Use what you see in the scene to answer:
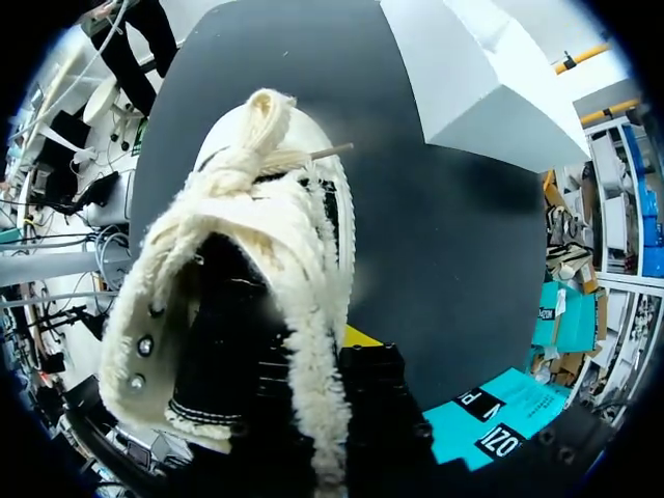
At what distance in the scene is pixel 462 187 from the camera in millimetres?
242

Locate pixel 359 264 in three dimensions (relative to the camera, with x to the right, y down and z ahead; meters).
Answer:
(0.026, 0.017, 0.227)

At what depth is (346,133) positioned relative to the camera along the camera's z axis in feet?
0.728

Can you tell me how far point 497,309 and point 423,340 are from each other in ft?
0.458

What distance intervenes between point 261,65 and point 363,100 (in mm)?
149

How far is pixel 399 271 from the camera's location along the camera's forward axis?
23.3cm

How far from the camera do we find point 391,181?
0.229m

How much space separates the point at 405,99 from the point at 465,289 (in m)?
0.264

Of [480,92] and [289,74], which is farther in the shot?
[289,74]

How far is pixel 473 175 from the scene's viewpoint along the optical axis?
244 millimetres

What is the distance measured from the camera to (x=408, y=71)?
0.227 metres

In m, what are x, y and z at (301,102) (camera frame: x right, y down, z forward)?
(-0.039, -0.171, 0.215)

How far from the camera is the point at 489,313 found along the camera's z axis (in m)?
0.252

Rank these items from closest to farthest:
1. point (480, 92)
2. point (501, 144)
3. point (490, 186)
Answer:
point (480, 92) → point (501, 144) → point (490, 186)

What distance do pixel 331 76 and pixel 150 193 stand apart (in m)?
0.272

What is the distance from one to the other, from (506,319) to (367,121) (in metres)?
0.359

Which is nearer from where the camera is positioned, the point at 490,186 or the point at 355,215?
the point at 355,215

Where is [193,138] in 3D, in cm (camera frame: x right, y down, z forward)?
(-17.0, -13.2, 20.0)

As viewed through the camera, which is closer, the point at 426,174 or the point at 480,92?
the point at 480,92

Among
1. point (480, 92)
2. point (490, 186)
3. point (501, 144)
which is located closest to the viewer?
point (480, 92)

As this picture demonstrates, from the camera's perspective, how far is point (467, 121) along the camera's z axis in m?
0.168

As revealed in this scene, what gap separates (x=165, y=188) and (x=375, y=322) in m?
0.293

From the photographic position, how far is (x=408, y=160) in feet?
0.759
